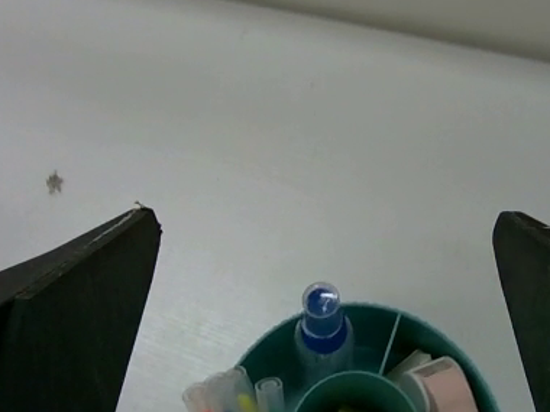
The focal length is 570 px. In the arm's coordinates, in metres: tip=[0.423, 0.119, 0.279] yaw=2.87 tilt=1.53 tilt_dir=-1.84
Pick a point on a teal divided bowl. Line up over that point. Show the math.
Teal divided bowl: at (390, 333)
Going straight down, the gripper lands at: (336, 405)
Gap right in the picture ≈ 0.030 m
Gap up in the picture ≈ 0.040 m
Picture right, in the arm's axes = (cos(yaw), sin(yaw)) = (cos(2.87), sin(2.87)) = (-0.963, 0.268)
Picture up, in the arm's axes = (-sin(yaw), cos(yaw)) = (-0.268, -0.963)
Move = gap right × picture right + gap up × picture up = 0.030 × (-0.963, 0.268) + 0.040 × (-0.268, -0.963) = (-0.040, -0.030) m
New position = tip + move = (0.423, 0.119) + (-0.040, -0.030) = (0.383, 0.089) m
Distance to move = √((-0.040)² + (-0.030)²) = 0.050 m
Lined up before the move (within 0.02 m)? 0.050 ≥ 0.02, so no
